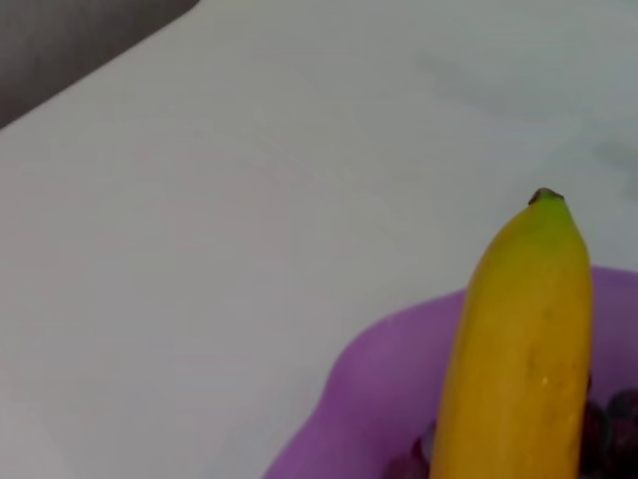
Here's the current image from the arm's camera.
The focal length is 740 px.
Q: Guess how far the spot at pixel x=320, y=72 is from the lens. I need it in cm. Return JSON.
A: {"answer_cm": 46.5}
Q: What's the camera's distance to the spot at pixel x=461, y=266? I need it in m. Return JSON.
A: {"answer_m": 0.365}
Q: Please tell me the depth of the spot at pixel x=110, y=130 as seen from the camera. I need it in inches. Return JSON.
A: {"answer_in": 18.0}
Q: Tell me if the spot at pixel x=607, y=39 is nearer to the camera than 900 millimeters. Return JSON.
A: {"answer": true}
